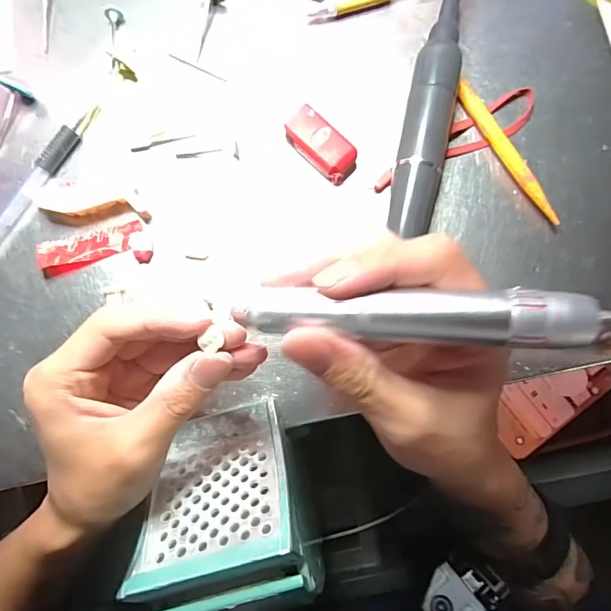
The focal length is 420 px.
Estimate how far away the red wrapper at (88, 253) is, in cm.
25.3
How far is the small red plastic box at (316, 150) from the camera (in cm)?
25.5
